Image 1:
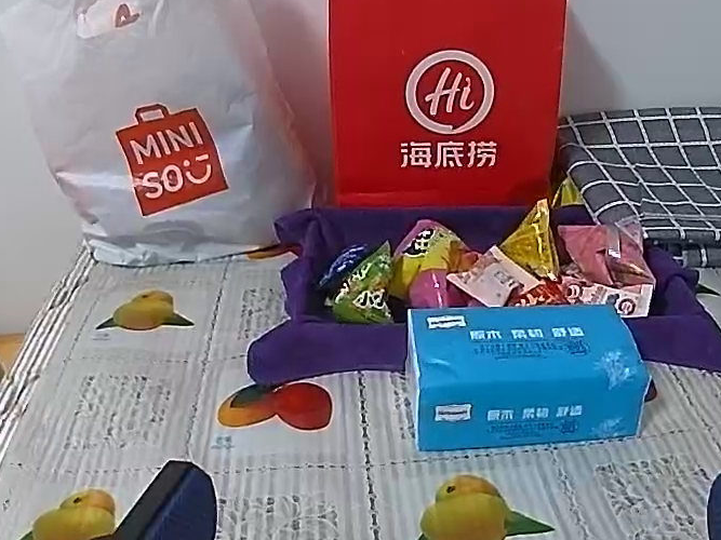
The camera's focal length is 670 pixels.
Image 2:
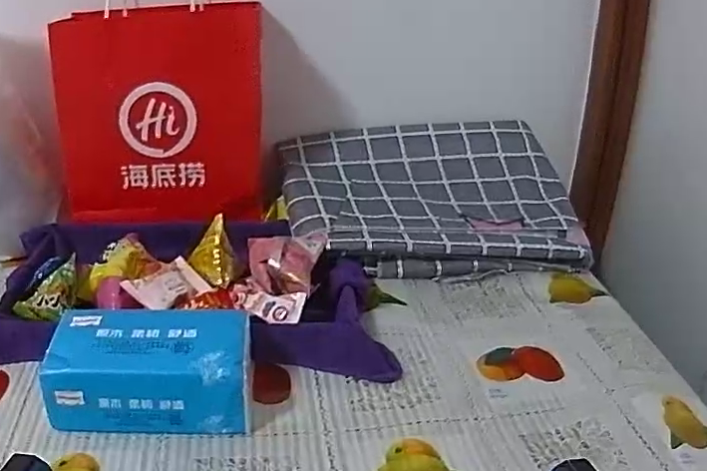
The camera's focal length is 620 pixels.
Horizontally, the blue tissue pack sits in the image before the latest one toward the right.
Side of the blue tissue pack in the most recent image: left.
